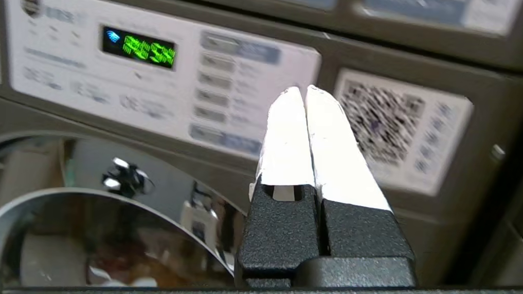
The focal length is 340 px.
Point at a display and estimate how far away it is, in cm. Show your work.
Location: (129, 45)
Opposite edges: (134, 59), (141, 34)
Apparent size = √((141 − 134)² + (59 − 34)²) = 26 px
Physical size ≈ 2.3 cm
Distance = focal length × physical size ÷ apparent size = 340 × 2.3 ÷ 26 = 30.1 cm
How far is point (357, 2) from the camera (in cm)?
24.1
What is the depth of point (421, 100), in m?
0.257
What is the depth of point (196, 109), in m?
0.290
